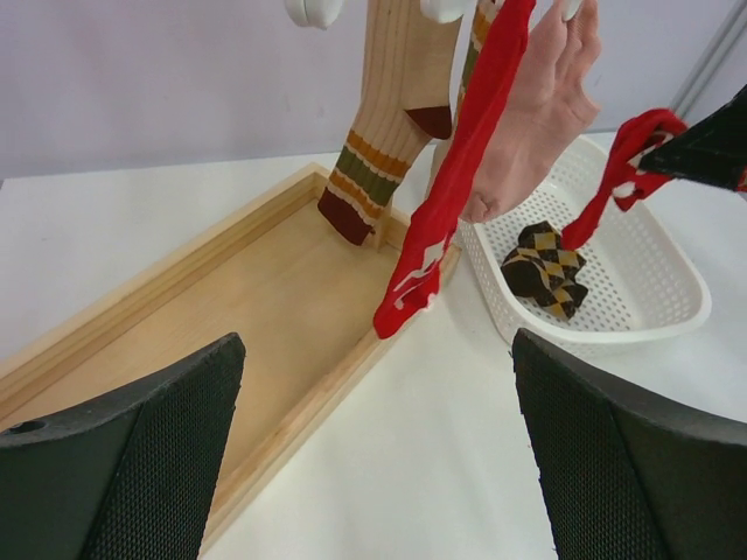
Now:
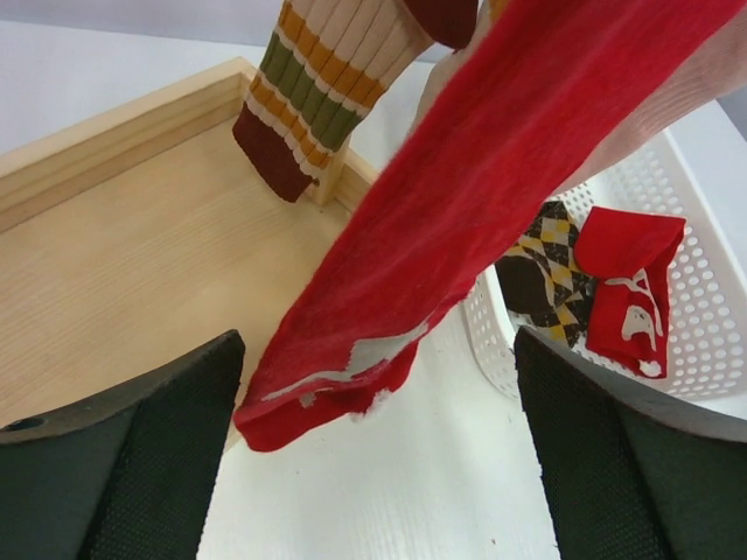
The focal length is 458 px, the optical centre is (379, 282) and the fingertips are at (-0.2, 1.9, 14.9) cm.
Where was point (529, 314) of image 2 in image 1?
[533, 297]
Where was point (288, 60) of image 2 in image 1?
[353, 159]
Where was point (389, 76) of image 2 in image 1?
[411, 158]
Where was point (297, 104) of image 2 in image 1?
[359, 182]
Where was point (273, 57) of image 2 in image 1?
[344, 159]
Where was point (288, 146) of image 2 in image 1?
[355, 209]
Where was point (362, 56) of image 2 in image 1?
[395, 150]
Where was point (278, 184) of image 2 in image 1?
[349, 235]
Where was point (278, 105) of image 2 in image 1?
[347, 185]
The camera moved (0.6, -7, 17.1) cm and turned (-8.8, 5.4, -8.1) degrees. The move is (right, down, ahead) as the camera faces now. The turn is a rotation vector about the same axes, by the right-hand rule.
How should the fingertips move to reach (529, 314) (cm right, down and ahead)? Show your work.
In image 1: (533, 297)
Lens distortion: small
Without the rotation = (533, 297) rotated by (8.8, -5.4, 8.1) degrees = (488, 245)
Disparity in y = 245 - 314 = -69 px
Pixels from centre = 245 - 282 = -37 px
Depth = (focal length * move down - pixels from centre * move ahead) / disparity = (458 * (-7) - (-37) * 17.1) / (-69) = (-3206 - (-632.7)) / (-69) = -2573.3 / (-69) = 37.3 cm
Right of the camera = (x - centre x) * depth / focal length = (529 - 379) * 37.3 / 458 = 12.2 cm
Down from the camera = (y - centre y) * depth / focal length = (314 - 282) * 37.3 / 458 = 2.6 cm
From the fingertips = (right, down, depth) - fingertips = (12.2, 2.6, 37.3) - (-0.2, 1.9, 14.9) = (12.4, 0.7, 22.4) cm
Would the fingertips close on that exact spot? no
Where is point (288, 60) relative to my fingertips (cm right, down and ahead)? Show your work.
In image 1: (353, 159)
Lens distortion: small
Without the rotation = (353, 159) rotated by (8.8, -5.4, 8.1) degrees = (331, 73)
Disparity in x = 331 - 288 = 43 px
Pixels from centre = 331 - 379 = -48 px
Depth = (focal length * move right - pixels from centre * move ahead) / disparity = (458 * 0.6 - (-48) * 17.1) / 43 = (274.8 - (-820.8)) / 43 = 1095.6 / 43 = 25.5 cm
Right of the camera = (x - centre x) * depth / focal length = (288 - 379) * 25.5 / 458 = -5.1 cm
Down from the camera = (y - centre y) * depth / focal length = (60 - 282) * 25.5 / 458 = -12.4 cm
From the fingertips = (right, down, depth) - fingertips = (-5.1, -12.4, 25.5) - (-0.2, 1.9, 14.9) = (-4.9, -14.3, 10.6) cm
Would the fingertips close on that exact spot? no
